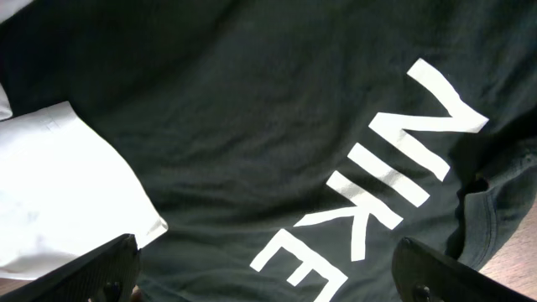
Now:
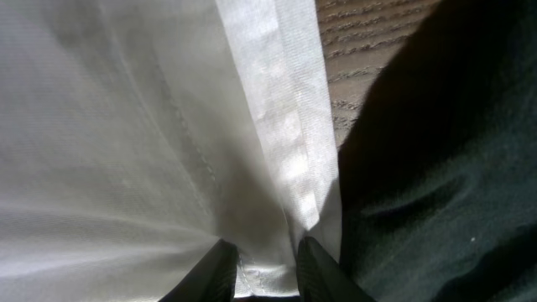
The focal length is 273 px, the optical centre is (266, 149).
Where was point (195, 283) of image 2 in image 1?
on the gripper
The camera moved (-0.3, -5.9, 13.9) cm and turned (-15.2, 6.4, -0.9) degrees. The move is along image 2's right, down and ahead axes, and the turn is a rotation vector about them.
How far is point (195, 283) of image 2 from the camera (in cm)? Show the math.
Same point in image 1: it moves with the camera, so can't triangulate
Depth by eye ≈ 6.1 cm
